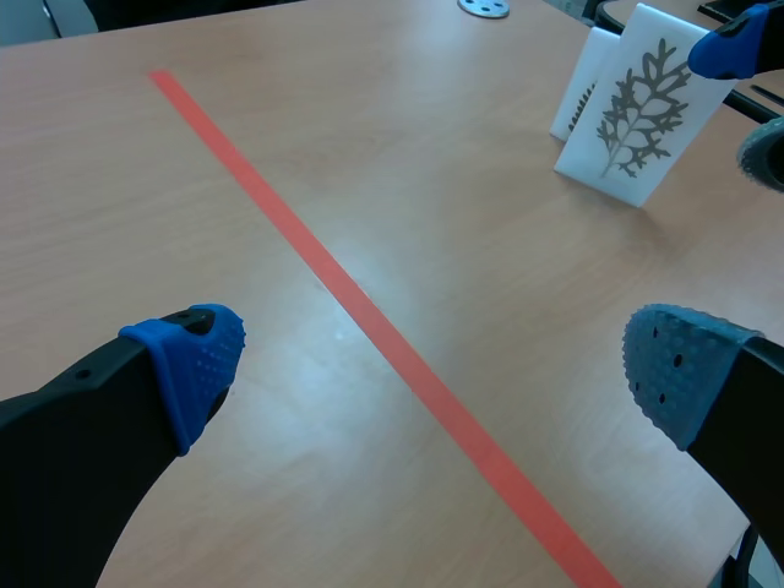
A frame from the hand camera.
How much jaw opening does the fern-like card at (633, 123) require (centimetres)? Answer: approx. 8.3 cm
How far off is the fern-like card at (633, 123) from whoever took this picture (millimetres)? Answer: approx. 397 mm
